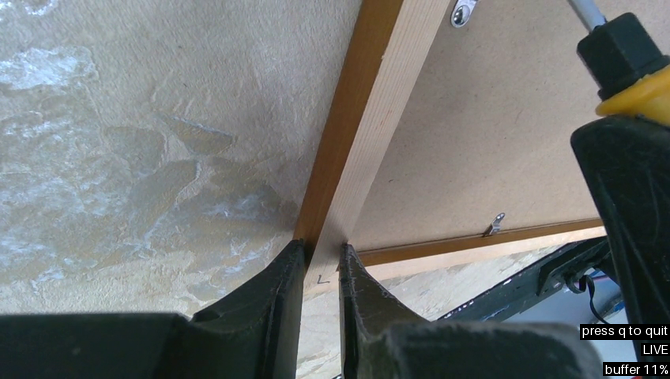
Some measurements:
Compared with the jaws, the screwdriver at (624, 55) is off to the right.
